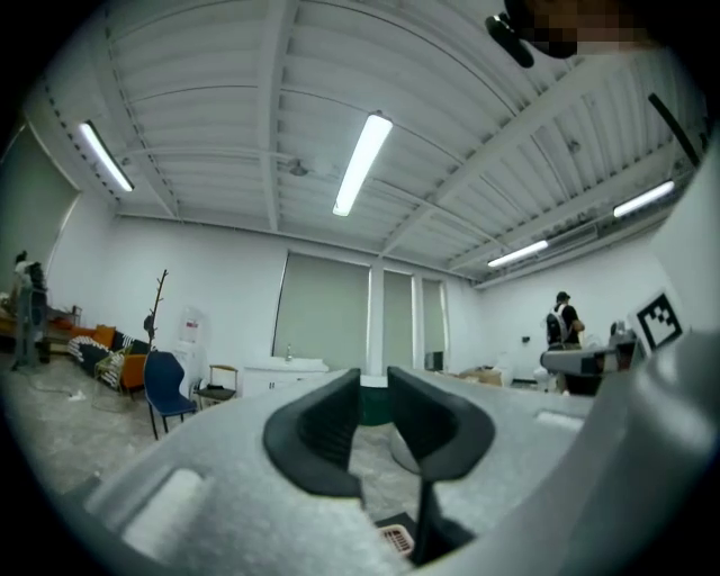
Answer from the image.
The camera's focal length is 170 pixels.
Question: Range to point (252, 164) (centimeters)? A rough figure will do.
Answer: 143 centimeters.

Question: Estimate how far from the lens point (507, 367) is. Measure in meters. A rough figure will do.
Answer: 2.96 meters.

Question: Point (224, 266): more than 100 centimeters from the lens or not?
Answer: Yes.

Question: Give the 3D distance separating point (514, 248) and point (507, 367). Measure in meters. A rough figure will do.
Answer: 2.60 meters.

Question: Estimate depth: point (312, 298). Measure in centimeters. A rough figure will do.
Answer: 269 centimeters.

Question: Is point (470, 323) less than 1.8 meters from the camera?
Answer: No.

